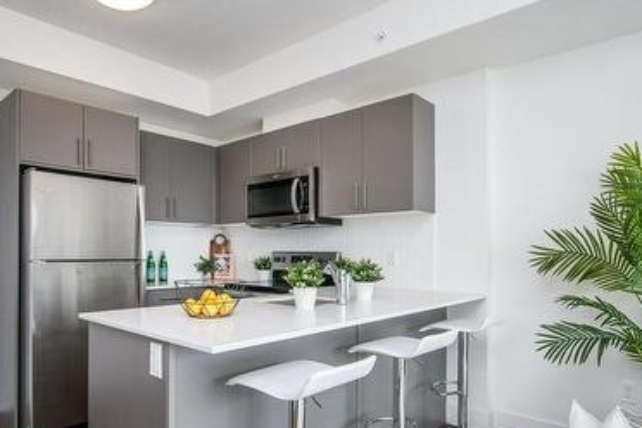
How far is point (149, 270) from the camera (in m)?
4.078
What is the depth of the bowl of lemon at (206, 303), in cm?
182.1
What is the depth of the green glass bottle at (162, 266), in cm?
417.2
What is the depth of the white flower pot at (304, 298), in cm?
217.4
